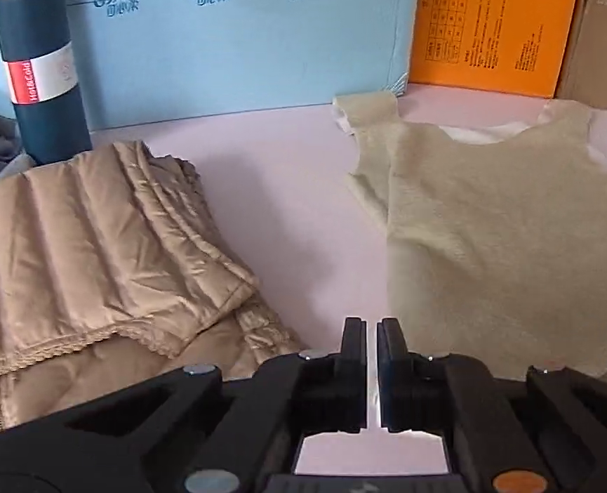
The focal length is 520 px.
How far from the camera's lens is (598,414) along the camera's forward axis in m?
0.077

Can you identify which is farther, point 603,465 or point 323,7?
point 323,7

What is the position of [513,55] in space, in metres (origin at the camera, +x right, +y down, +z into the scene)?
(0.250, -0.229, 0.568)

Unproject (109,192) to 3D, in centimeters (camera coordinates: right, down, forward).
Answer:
(-13.4, -3.5, 34.4)

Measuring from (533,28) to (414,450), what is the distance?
506 millimetres

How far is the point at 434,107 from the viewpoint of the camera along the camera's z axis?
0.567m

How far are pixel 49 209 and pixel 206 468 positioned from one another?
317mm

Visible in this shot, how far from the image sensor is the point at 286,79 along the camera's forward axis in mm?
531

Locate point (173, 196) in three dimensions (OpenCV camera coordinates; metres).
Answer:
(-0.089, -0.033, 0.352)

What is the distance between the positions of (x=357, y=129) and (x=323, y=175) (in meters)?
0.076

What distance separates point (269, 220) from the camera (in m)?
0.409

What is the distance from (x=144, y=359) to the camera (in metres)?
0.277

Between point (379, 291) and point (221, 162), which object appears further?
point (221, 162)

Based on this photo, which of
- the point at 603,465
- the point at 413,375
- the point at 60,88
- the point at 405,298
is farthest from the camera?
the point at 60,88

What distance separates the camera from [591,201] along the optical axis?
42.4cm

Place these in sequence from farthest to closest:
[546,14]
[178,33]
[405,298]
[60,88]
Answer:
[546,14] > [178,33] > [60,88] > [405,298]

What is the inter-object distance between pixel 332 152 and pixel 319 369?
0.397m

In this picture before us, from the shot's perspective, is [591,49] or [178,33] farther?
[591,49]

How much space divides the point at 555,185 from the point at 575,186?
0.067 ft

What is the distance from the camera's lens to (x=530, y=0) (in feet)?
1.704

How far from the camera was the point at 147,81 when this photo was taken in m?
0.495

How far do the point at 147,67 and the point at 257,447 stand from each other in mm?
484

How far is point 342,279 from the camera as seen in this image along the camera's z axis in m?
0.361
